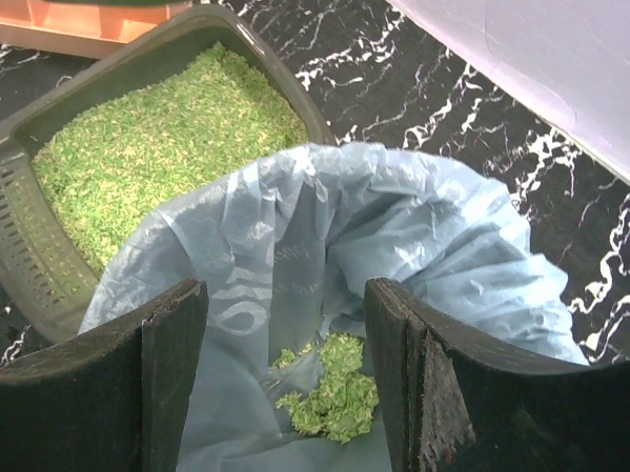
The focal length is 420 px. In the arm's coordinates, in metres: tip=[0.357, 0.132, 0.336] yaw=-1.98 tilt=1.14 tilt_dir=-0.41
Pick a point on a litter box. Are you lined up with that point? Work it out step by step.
Litter box: at (37, 264)
Spot straight below the gripper: (273, 309)
Error right in the image ≈ -0.225 m
Error up in the image ≈ 0.049 m
Image right, in the arm's axes = (cos(yaw), sin(yaw)) = (cos(-1.98), sin(-1.98)) = (-0.398, -0.917)
Image up, in the arm's axes = (-sin(yaw), cos(yaw)) = (0.917, -0.398)
Move = error right × image right + error up × image up = -0.225 × (-0.398, -0.917) + 0.049 × (0.917, -0.398) = (0.134, 0.187) m
New position = tip + move = (0.357, 0.132) + (0.134, 0.187) = (0.491, 0.319) m
Length of the move = √(0.134² + 0.187²) = 0.230 m
Lined up (within 0.02 m)? 0.230 ≥ 0.02, so no
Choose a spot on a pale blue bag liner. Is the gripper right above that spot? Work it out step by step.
Pale blue bag liner: at (285, 238)
Spot straight below the gripper: (273, 309)
Error right in the image ≈ 0.008 m
Error up in the image ≈ 0.040 m
Image right, in the arm's axes = (cos(yaw), sin(yaw)) = (cos(-1.98), sin(-1.98)) = (-0.398, -0.917)
Image up, in the arm's axes = (-sin(yaw), cos(yaw)) = (0.917, -0.398)
Move = error right × image right + error up × image up = 0.008 × (-0.398, -0.917) + 0.040 × (0.917, -0.398) = (0.033, -0.023) m
New position = tip + move = (0.357, 0.132) + (0.033, -0.023) = (0.390, 0.109) m
Length of the move = √(0.033² + (-0.023)²) = 0.040 m
Lined up (within 0.02 m)? 0.040 ≥ 0.02, so no
